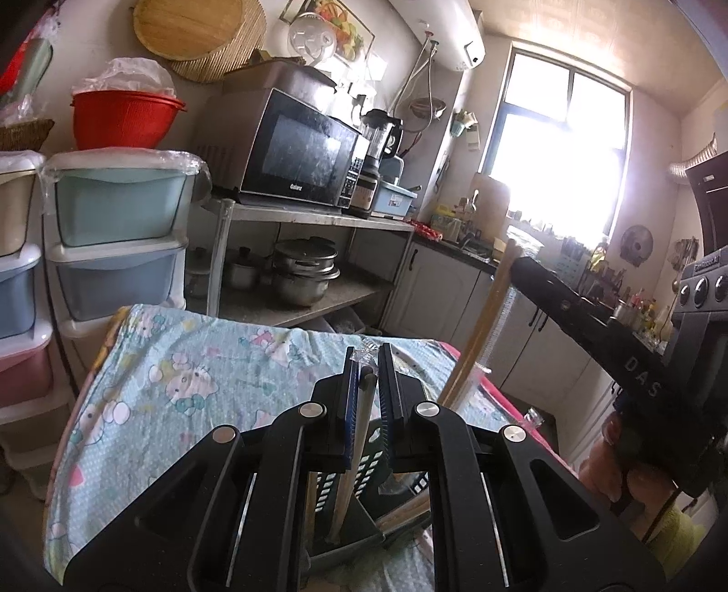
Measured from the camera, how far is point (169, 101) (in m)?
0.352

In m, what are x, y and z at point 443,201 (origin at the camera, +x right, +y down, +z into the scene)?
(0.594, -0.656, 1.935)

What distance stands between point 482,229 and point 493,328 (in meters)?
1.821

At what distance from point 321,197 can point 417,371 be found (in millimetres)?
571

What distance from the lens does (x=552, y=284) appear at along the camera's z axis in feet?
0.396

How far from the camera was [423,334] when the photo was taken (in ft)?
5.317

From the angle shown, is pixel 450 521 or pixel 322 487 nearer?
pixel 450 521

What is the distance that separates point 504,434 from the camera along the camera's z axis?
6.4 cm

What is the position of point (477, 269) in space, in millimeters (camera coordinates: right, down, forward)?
(612, -115, 1414)

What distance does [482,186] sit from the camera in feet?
5.850

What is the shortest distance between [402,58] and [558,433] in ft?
7.834

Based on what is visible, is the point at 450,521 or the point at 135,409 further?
the point at 135,409

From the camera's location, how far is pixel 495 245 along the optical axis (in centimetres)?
165.3

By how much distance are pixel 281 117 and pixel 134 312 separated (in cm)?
52.7

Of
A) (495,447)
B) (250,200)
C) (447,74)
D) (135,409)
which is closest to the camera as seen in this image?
(495,447)

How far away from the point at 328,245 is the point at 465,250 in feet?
2.582

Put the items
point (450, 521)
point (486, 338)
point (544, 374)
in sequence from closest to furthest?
point (450, 521) < point (486, 338) < point (544, 374)

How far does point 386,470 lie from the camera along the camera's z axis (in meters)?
0.223

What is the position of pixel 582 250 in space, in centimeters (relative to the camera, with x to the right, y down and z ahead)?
(154.2, -28.5, 151.8)

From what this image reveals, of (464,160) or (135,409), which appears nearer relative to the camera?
(135,409)

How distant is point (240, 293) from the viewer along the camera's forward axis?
0.927 metres

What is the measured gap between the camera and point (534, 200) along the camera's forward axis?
67.60 inches

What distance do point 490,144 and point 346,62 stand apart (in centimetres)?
132.8
